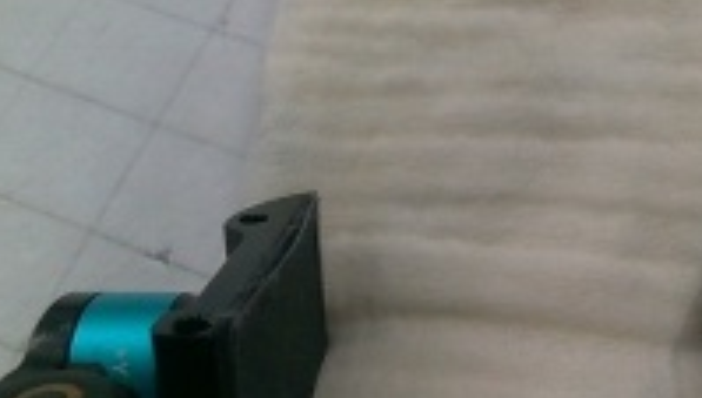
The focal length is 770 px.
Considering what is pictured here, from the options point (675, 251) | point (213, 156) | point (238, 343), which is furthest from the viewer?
point (213, 156)

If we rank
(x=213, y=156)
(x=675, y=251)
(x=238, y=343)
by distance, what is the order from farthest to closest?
(x=213, y=156) > (x=675, y=251) > (x=238, y=343)

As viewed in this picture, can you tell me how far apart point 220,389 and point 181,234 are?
60mm

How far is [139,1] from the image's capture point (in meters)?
0.139

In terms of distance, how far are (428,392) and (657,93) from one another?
4.7 cm

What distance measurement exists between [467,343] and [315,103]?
0.122 ft

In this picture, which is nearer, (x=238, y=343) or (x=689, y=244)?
(x=238, y=343)

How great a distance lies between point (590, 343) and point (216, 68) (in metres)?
0.079

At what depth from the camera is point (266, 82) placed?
12.3 cm

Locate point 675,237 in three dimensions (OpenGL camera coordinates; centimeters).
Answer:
(3.9, -0.5, -8.7)

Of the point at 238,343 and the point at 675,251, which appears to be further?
the point at 675,251

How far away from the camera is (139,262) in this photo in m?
0.120

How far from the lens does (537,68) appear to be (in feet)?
0.316

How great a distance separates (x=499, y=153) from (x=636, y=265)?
2.1 centimetres

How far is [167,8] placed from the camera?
0.453ft

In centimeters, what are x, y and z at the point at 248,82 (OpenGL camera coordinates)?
(-1.6, 1.9, -13.1)

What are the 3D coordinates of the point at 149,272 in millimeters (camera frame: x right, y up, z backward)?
(-29, -11, -119)

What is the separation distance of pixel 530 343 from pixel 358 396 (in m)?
0.020

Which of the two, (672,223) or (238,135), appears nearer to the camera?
(672,223)

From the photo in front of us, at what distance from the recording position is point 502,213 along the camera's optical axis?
3.57 inches

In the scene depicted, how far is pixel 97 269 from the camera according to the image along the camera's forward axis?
0.120 m

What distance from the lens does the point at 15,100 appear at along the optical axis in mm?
133

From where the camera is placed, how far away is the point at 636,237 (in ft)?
0.286
